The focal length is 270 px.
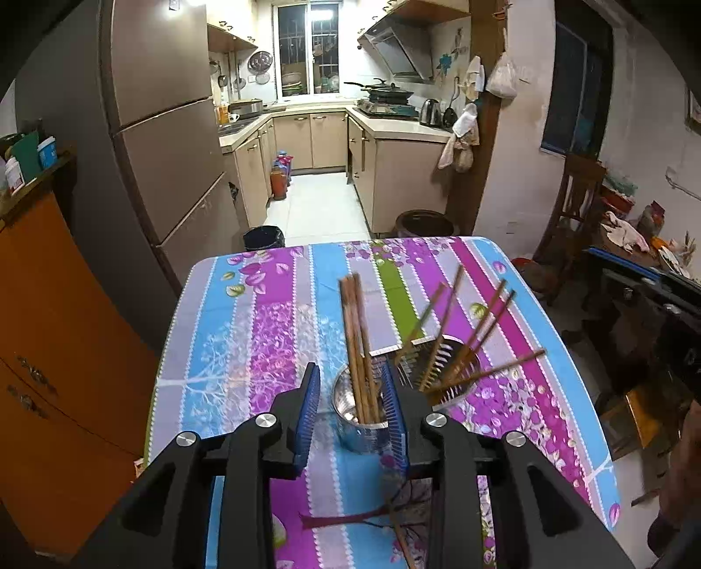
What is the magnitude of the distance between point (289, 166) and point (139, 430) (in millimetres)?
2630

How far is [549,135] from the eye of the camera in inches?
41.28

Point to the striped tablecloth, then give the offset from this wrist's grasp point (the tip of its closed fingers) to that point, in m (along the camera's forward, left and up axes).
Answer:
[246, 350], offset (0.292, 0.173, -0.053)

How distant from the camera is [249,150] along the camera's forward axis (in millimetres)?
1524

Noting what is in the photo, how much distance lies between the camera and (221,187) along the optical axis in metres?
0.96

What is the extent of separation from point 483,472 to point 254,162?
6.782 feet

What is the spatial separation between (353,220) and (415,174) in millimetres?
731

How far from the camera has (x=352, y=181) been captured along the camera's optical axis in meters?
2.66

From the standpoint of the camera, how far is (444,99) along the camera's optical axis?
139.5 centimetres

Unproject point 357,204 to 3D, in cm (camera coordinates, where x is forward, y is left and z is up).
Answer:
(230.9, -7.3, 83.4)

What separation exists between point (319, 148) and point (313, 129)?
0.25 m

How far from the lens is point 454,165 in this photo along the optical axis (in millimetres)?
1449

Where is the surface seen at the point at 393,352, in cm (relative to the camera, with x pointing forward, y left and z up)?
(26.4, -4.4, -5.4)

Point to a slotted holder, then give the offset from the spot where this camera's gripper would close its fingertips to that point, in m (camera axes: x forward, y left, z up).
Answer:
[443,368], offset (0.165, -0.110, -0.047)

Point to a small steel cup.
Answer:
(351, 412)

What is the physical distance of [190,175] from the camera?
712 millimetres

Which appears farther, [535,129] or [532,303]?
[535,129]

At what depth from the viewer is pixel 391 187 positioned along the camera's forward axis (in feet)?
5.14

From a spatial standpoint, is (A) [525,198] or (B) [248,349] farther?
(A) [525,198]

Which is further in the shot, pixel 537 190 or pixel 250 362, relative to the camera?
pixel 537 190
